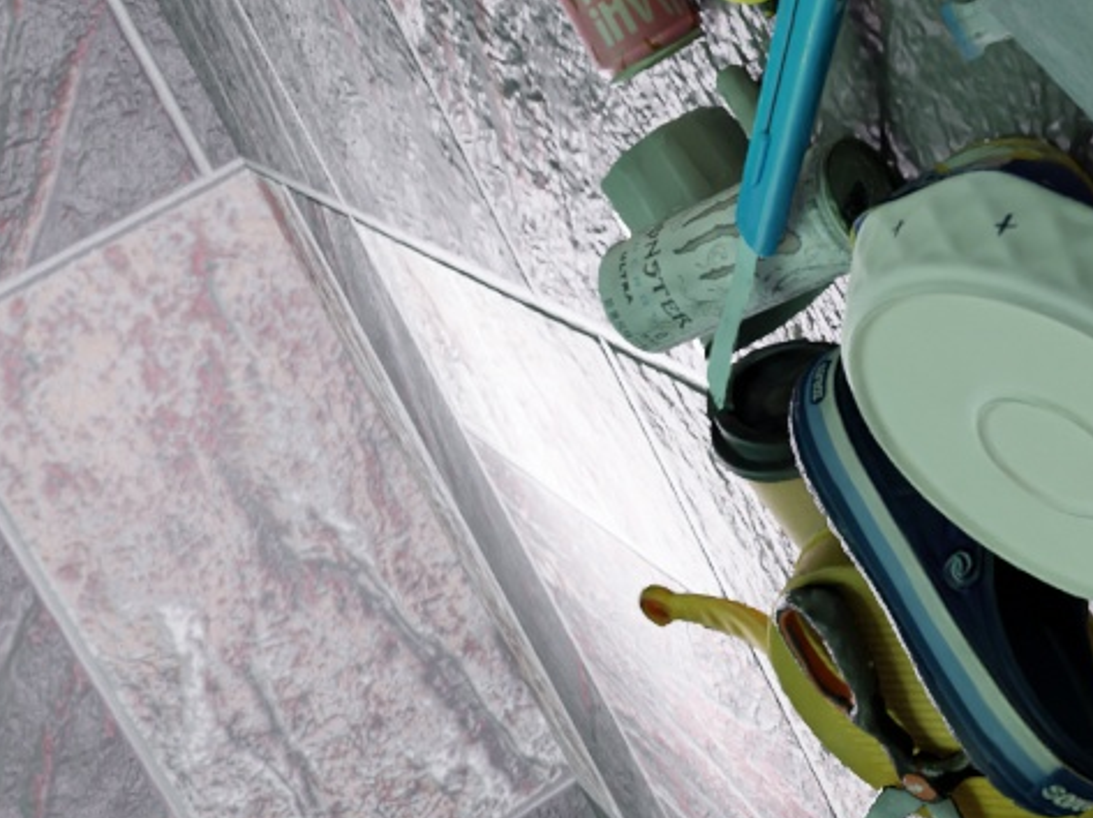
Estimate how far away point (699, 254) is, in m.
0.937
